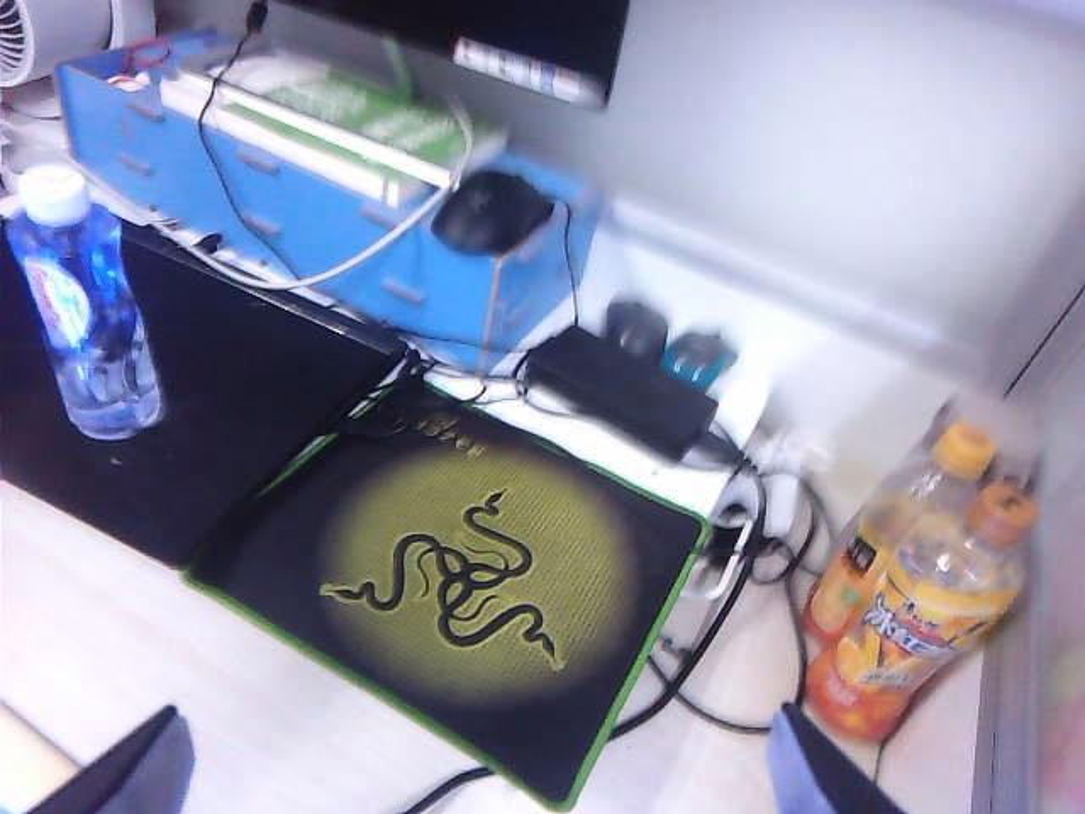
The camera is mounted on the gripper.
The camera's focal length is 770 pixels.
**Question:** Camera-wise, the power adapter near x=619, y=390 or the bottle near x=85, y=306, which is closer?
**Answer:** I'd say the bottle.

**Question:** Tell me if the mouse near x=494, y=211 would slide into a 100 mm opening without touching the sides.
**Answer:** yes

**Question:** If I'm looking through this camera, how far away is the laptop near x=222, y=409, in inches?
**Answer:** About 22.0 in.

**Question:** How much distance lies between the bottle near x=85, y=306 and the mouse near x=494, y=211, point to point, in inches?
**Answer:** It's about 11.7 in.

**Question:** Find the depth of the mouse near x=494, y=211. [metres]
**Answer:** Roughly 0.618 m from the viewpoint.

